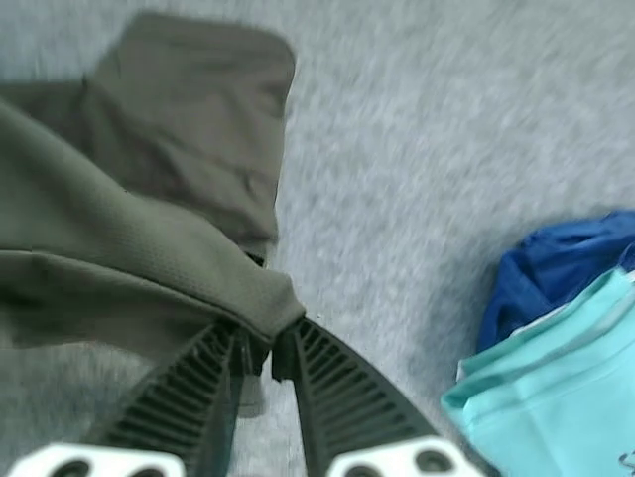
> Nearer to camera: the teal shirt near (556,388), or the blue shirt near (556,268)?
the teal shirt
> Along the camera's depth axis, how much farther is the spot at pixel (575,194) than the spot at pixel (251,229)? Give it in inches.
about 2.2 in
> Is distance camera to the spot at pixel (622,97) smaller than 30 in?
yes
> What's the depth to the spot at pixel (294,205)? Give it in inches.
about 11.6 in
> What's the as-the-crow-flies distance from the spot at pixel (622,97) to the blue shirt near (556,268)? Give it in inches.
about 5.8 in
